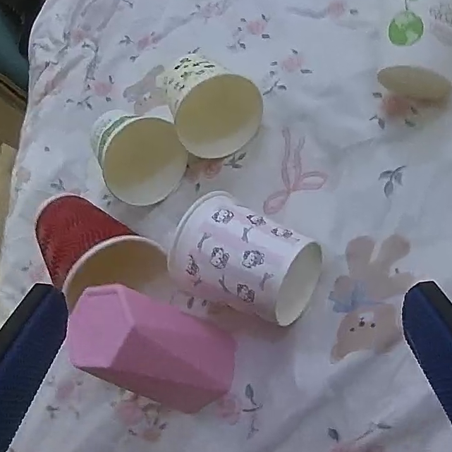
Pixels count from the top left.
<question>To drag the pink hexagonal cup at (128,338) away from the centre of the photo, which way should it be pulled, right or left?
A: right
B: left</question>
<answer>B: left</answer>
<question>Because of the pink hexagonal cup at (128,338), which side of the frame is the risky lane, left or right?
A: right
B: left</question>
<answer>B: left</answer>
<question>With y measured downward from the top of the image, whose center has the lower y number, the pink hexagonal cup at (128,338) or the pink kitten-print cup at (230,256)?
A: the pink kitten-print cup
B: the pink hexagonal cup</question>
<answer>A: the pink kitten-print cup</answer>
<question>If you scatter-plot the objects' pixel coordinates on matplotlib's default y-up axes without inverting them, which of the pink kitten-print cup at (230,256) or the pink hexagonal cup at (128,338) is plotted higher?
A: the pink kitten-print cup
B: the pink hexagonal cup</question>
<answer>B: the pink hexagonal cup</answer>
